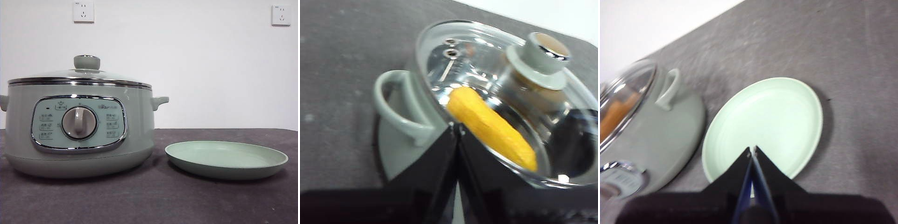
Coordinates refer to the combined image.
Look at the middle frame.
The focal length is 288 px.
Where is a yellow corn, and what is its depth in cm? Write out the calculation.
Pixel: (490, 126)
Endpoints: (451, 91), (534, 170)
Span in pixels = √((534 - 451)² + (170 - 91)²) = 115 px
Physical span ≈ 12.8 cm
Distance = focal length × physical span / span in pixels = 288 × 12.8 / 115 = 32.1 cm
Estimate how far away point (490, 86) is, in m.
0.403
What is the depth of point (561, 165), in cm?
33.5
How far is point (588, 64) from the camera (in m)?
0.868
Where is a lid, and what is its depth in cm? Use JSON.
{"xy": [522, 106], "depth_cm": 38.6}
